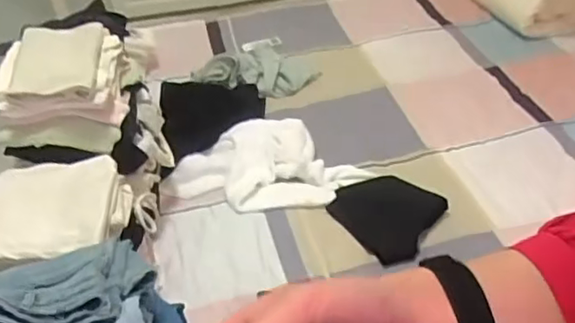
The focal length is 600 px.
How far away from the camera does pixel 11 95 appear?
1.14 m

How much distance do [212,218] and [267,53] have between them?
0.78 metres

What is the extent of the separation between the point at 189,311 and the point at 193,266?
109 millimetres

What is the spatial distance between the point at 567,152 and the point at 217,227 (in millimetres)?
905

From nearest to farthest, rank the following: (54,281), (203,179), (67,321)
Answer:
(67,321)
(54,281)
(203,179)

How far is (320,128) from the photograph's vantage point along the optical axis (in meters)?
1.92

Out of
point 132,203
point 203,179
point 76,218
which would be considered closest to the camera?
point 76,218

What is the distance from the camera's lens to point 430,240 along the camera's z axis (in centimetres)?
130.7

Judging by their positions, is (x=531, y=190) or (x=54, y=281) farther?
(x=531, y=190)

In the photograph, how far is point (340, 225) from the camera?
1.37 m

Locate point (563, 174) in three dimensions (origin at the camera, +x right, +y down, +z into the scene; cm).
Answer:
(71.2, 3.5, 154.8)

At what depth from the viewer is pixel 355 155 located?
2039 mm

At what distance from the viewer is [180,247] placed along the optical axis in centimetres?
135.8

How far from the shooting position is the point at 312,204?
4.688 feet

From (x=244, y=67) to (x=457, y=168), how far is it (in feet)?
2.43

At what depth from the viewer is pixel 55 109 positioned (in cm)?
116.5

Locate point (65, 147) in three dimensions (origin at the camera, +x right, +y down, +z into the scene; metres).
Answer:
(-0.447, -0.029, 1.207)

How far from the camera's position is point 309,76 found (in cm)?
187.6

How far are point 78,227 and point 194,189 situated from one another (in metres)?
0.52

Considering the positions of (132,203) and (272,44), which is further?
(272,44)

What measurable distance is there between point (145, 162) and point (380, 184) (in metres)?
0.55

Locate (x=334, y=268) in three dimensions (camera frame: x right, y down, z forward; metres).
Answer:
(0.104, 0.235, 1.313)

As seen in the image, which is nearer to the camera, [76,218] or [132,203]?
[76,218]
